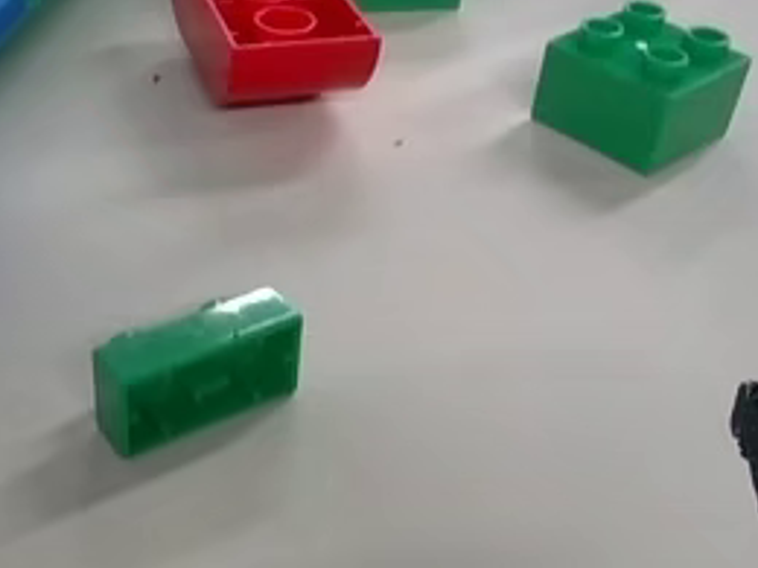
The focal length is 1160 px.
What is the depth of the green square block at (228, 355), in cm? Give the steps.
True size ≈ 3.3 cm
Opposite edges: (98, 406), (302, 327)
Size in pixels = √((302 − 98)² + (406 − 327)²) = 219 px
Depth = focal length × true size ÷ size in pixels = 1160 × 3.3 ÷ 219 = 17.5 cm
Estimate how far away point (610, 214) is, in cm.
23.2
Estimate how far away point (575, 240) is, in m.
0.224
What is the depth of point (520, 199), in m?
0.235
